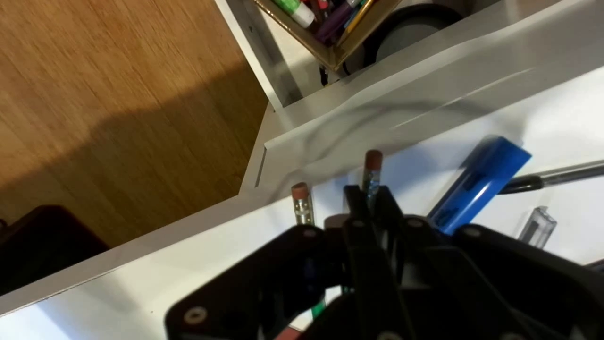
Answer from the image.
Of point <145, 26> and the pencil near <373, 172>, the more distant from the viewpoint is point <145, 26>.
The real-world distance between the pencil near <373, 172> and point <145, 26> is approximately 87.2 cm.
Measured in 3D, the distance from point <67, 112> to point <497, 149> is 107.0 cm.
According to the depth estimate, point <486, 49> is 31.0 cm from the camera.
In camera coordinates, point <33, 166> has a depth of 101.2 cm.
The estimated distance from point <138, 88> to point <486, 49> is 85.0 cm.
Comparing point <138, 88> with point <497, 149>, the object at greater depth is point <138, 88>.
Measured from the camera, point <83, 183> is 104.0 cm away.
